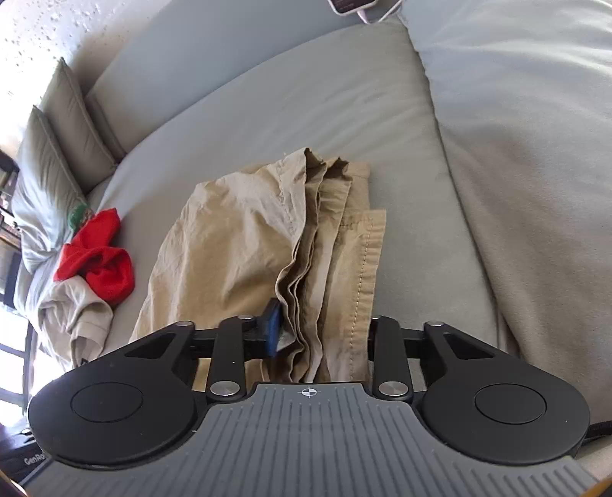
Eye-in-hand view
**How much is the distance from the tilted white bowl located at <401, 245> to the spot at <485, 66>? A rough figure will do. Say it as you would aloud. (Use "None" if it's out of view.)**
None

